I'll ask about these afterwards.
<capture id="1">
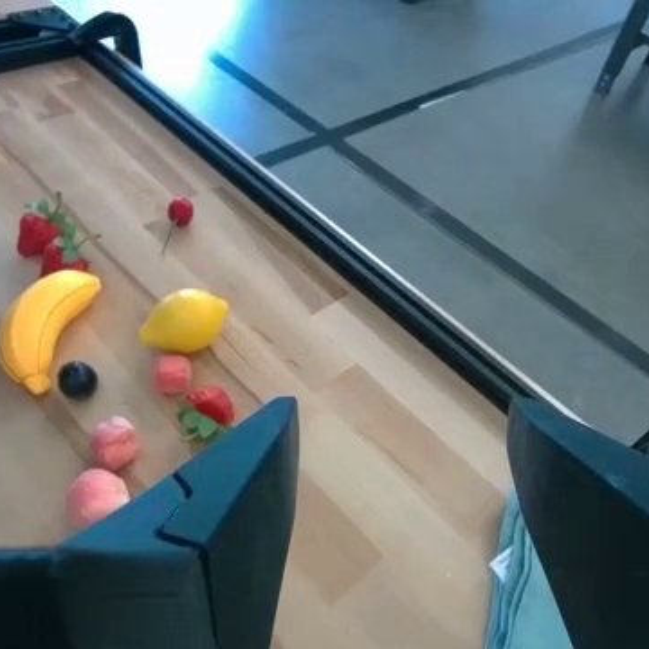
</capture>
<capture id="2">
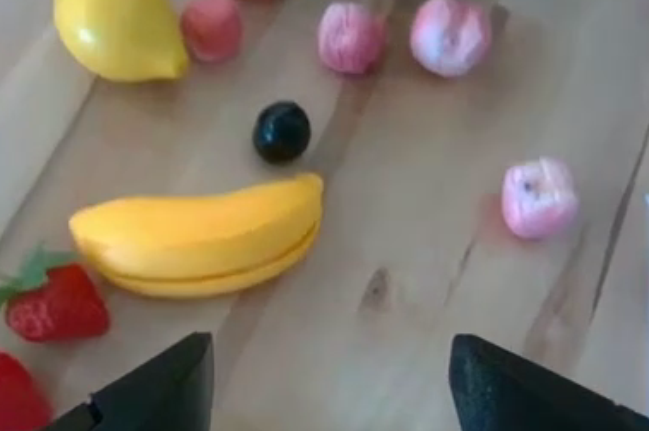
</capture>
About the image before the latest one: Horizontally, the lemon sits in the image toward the left.
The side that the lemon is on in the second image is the left.
